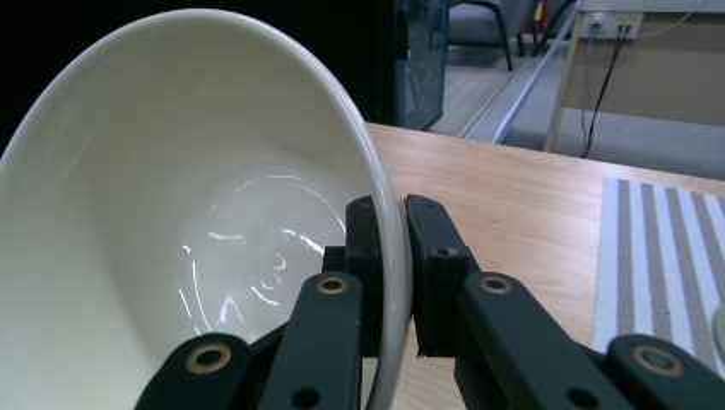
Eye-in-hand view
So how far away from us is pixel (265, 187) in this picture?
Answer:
I'd estimate 16.8 centimetres.
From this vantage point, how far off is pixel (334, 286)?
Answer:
I'd say 7.1 centimetres.
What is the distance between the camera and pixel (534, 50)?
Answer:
It's about 341.9 centimetres away.
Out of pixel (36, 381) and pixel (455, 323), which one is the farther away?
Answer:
My answer is pixel (36, 381).
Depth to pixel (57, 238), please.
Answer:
Pixel (57, 238) sits about 15.3 centimetres away.
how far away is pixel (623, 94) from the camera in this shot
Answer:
About 135.2 centimetres.
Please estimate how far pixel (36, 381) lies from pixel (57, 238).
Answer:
Straight line: 5.6 centimetres.
